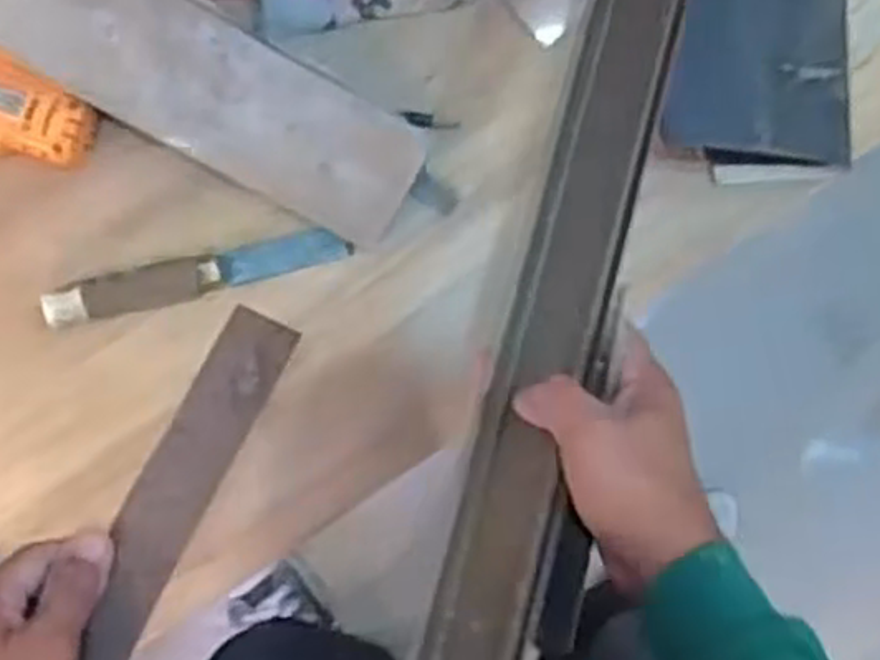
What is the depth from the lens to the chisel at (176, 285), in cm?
75.4
